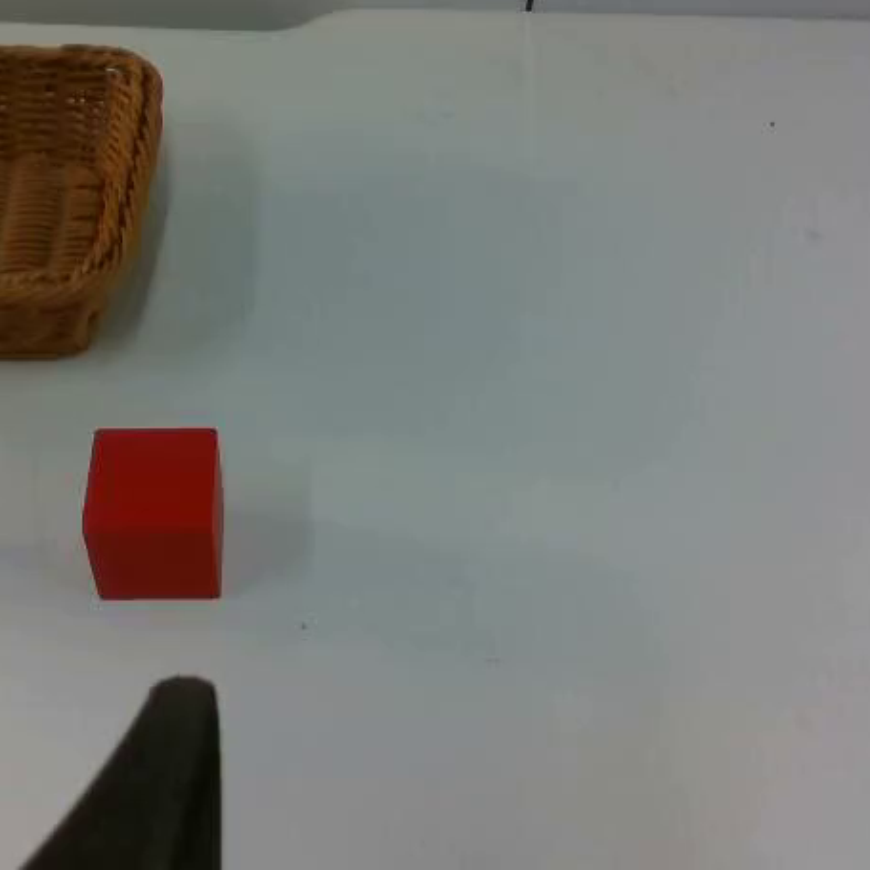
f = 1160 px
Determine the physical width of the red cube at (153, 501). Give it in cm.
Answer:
Approx. 5.0 cm
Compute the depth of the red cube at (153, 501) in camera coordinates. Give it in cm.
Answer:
Approx. 42.2 cm
